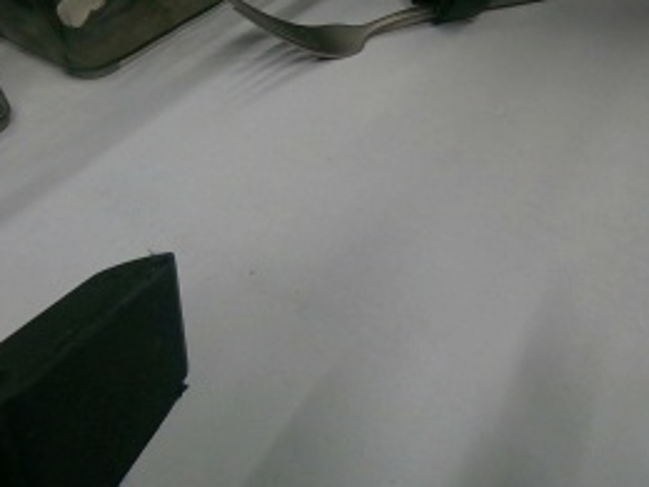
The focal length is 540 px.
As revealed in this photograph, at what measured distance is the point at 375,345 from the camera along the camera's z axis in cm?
14.6

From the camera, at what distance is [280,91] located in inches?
8.34

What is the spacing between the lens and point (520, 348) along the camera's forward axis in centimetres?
14.6

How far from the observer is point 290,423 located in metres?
0.13

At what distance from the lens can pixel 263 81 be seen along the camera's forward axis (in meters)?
0.21

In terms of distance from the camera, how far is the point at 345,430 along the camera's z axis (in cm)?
13.2

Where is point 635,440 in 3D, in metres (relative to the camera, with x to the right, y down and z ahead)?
(0.080, 0.051, 0.130)

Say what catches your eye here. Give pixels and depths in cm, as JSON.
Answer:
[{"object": "fork", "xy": [353, 31], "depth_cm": 23.7}]

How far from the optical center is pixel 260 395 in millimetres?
138

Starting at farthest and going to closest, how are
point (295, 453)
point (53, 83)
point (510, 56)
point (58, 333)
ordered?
point (510, 56) → point (53, 83) → point (295, 453) → point (58, 333)

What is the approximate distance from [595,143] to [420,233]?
0.09m

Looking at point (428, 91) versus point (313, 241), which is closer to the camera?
point (313, 241)

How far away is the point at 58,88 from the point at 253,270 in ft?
0.35

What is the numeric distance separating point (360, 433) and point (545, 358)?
55mm

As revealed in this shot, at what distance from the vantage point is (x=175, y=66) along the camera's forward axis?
0.718 feet

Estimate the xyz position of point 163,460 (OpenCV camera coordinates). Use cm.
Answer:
(-3.6, 4.9, 12.8)

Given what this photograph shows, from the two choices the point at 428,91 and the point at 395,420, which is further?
the point at 428,91

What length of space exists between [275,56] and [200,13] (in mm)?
42
